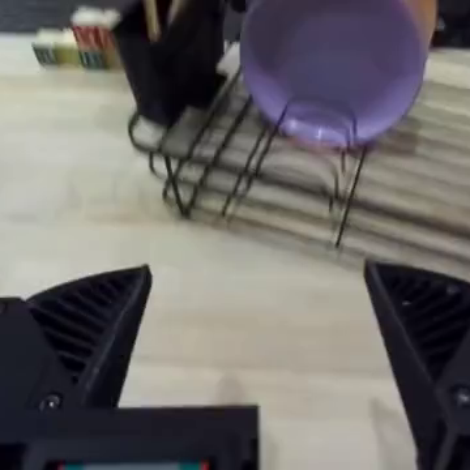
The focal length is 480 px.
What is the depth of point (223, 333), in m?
0.394
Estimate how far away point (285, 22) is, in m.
0.453
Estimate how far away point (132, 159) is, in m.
0.515
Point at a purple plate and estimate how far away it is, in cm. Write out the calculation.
Position in the image: (333, 52)
Endpoints: (243, 73), (423, 73)
Size in the image = 423 - 243 = 180 px
Actual size ≈ 17.5 cm
Depth = focal length × actual size / size in the image = 480 × 17.5 / 180 = 46.7 cm
